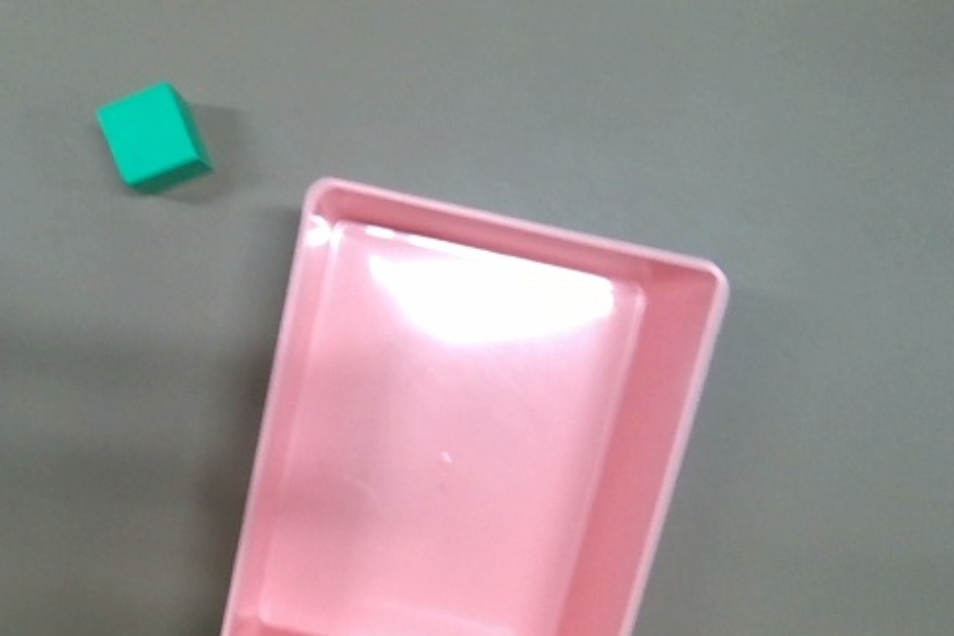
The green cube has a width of 0.053 m.
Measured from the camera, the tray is 0.531 m away.
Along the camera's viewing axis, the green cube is 0.464 m out.
